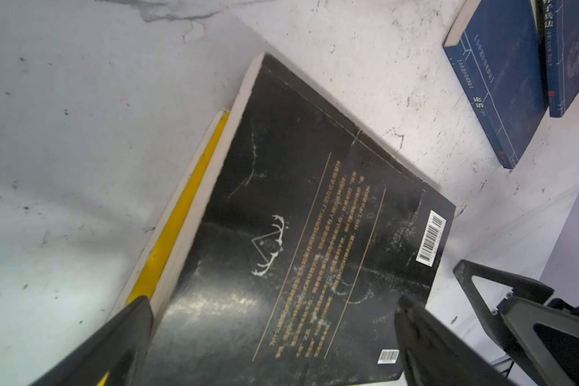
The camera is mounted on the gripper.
For the next grasp on the navy book at pixel [494, 47], shift left or shift right?
Options: left | right
right
Determine the displacement, expressed in the gripper frame, that brings the fingertips to the black book at pixel [317, 227].
Options: left: 0.02 metres, up: 0.01 metres and forward: 0.04 metres | right: 0.02 metres, up: 0.01 metres and forward: 0.04 metres
right: 0.02 metres, up: 0.01 metres and forward: 0.04 metres
How far must the end effector move forward until its tips are level with the navy book at pixel [494, 47]?
Options: 0.70 metres | 0.42 metres | 0.25 metres | 0.15 metres
0.15 metres
